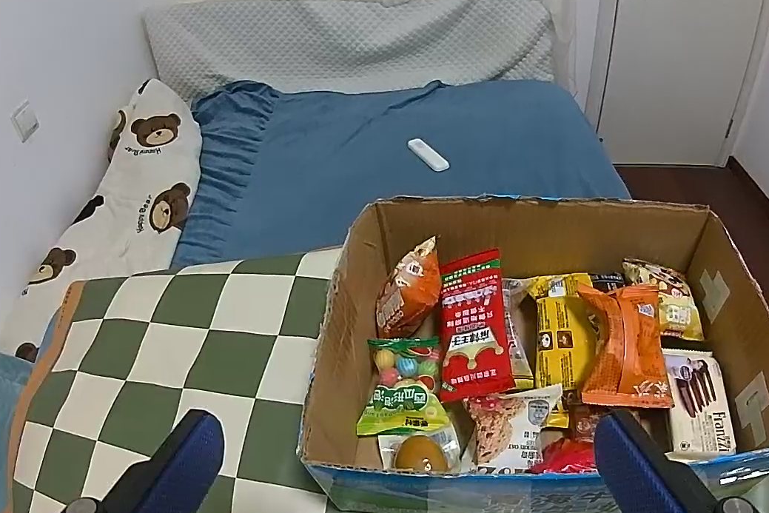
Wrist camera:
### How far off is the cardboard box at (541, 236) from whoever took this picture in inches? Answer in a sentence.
The cardboard box at (541, 236) has a depth from the camera of 16.1 inches.

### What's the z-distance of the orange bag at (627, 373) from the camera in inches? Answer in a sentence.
The orange bag at (627, 373) sits 12.3 inches from the camera.

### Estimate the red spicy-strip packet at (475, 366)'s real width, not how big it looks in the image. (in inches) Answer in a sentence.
A gripper closing on the red spicy-strip packet at (475, 366) needs an opening of about 2.1 inches.

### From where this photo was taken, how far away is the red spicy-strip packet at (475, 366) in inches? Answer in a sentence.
Along the camera's viewing axis, the red spicy-strip packet at (475, 366) is 13.6 inches out.

